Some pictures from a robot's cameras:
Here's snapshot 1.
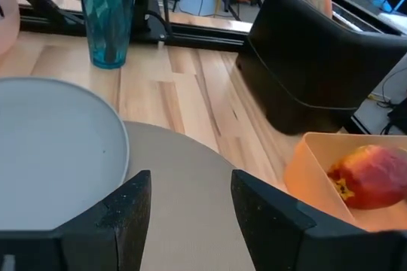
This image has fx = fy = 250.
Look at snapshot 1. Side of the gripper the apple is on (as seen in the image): right
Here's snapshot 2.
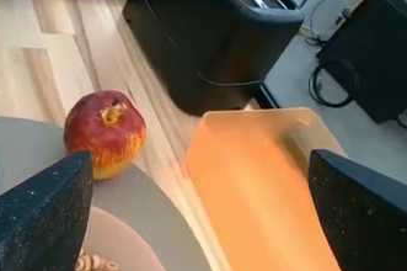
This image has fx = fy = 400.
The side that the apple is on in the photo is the left.
